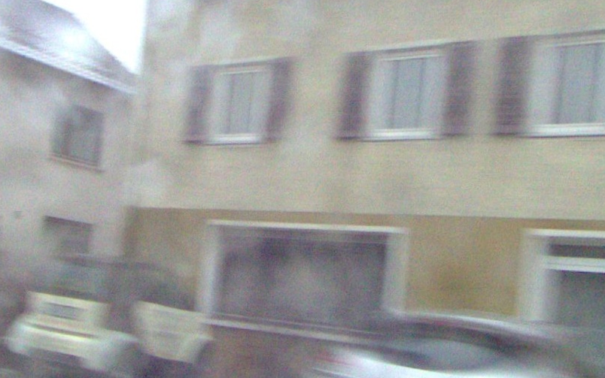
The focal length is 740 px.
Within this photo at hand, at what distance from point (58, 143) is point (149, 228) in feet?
21.9

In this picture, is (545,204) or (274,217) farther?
(274,217)

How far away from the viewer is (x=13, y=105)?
1662cm

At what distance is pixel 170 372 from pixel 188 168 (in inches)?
154

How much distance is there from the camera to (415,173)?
1048 cm

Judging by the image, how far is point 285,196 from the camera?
37.2 ft

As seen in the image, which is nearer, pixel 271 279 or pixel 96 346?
pixel 96 346

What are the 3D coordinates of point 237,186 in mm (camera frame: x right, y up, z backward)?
(-1045, 29, -11761)

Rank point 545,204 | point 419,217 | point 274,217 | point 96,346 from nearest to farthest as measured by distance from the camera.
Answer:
1. point 96,346
2. point 545,204
3. point 419,217
4. point 274,217

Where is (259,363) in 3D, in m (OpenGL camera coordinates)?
(-0.62, -2.42, -10.56)

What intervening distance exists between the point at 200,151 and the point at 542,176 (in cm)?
526

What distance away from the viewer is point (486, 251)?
9853mm

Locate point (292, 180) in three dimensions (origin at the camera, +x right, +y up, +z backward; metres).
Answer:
(-0.17, 0.10, -11.34)

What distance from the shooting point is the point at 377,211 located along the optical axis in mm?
10626

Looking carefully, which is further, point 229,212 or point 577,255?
point 229,212

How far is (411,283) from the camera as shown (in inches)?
403

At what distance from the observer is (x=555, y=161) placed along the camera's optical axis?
9.70 m

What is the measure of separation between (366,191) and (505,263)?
84.9 inches

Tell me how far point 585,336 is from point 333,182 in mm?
3874

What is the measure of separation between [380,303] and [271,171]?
2.54 m

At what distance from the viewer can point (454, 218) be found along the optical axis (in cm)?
1007

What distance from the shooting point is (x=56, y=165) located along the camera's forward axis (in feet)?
57.6

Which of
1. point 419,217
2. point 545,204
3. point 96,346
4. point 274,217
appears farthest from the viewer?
point 274,217
